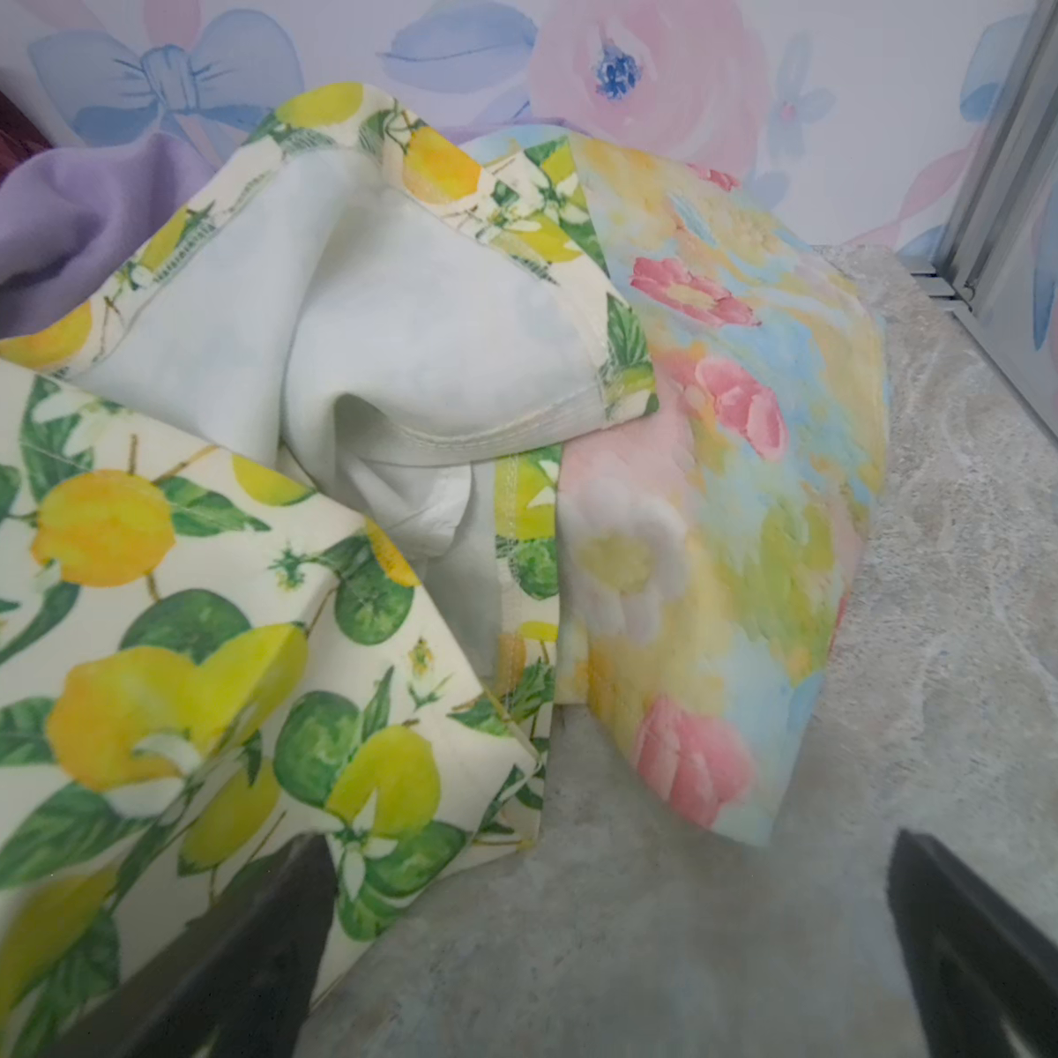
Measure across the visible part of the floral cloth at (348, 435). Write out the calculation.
Physical span: about 17.8 cm
Opposite edges: (348, 85), (348, 965)
Span in pixels = 965 - 85 = 880 px
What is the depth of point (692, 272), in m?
0.24
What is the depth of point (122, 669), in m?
0.10
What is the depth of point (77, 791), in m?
0.09
